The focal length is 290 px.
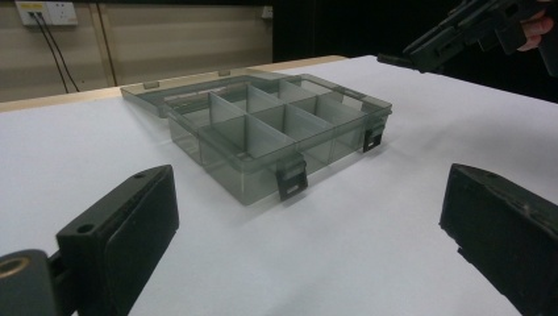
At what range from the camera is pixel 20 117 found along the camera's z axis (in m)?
0.298

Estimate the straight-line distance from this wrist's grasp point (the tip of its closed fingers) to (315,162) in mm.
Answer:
137

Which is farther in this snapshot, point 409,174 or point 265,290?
point 409,174

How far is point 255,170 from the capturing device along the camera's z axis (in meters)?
0.196

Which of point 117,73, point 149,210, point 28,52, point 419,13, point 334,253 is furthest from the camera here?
point 117,73

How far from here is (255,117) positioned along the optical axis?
24.9cm

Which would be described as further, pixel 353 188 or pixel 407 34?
pixel 407 34

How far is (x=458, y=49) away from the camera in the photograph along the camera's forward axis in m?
0.252

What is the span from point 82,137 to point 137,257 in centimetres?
26.6

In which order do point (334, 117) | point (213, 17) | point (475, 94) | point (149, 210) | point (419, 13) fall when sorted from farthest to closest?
1. point (213, 17)
2. point (419, 13)
3. point (475, 94)
4. point (334, 117)
5. point (149, 210)

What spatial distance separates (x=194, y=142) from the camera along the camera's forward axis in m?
0.238

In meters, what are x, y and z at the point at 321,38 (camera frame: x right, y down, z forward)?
(0.217, -0.613, 1.463)

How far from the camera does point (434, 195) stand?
24.5cm

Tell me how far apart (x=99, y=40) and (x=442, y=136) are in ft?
4.696

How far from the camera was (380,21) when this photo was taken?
1.160m

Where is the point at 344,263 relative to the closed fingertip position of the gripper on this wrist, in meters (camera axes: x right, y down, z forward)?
(0.031, 0.058, 0.064)

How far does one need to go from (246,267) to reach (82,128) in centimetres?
24.1

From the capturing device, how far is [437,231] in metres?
0.208

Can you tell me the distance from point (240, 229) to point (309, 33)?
4.643 ft

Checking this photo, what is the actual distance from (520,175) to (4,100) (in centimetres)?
162.6

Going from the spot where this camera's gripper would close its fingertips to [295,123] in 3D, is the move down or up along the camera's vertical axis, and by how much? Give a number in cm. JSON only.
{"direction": "up", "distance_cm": 4.2}

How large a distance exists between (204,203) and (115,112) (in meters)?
0.195

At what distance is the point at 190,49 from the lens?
1.553m

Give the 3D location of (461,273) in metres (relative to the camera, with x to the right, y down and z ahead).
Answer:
(0.115, 0.072, 0.178)

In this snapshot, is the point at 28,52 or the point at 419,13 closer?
the point at 419,13

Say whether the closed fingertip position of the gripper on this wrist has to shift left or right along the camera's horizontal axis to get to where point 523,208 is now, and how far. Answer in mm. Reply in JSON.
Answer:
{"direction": "right", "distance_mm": 47}

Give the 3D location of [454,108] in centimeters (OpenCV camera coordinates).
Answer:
(26.8, -7.6, 43.3)
